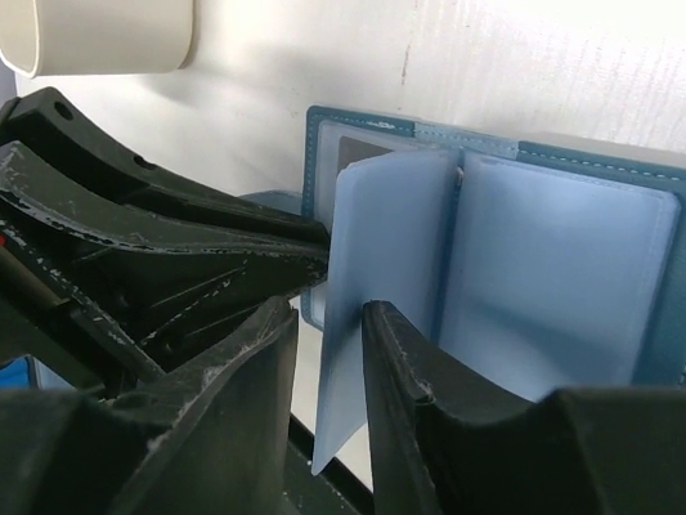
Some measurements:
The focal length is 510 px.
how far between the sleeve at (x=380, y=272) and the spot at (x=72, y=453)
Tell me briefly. About 11.4 centimeters.
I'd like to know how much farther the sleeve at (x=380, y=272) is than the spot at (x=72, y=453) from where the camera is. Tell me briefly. I'd say 11.0 centimeters.
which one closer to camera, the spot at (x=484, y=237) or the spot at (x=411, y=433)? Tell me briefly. The spot at (x=411, y=433), it seems.
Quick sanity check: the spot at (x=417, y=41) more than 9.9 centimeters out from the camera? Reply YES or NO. YES.
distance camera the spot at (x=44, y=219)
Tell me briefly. Its depth is about 13.8 centimeters.
